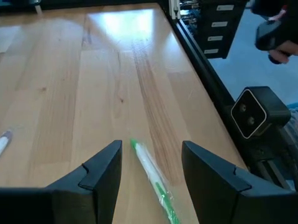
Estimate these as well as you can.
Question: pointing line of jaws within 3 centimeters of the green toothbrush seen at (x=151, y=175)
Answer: no

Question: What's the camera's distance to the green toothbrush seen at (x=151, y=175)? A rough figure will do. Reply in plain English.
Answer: Measured from the camera, the green toothbrush seen at (x=151, y=175) is 20 centimeters away.

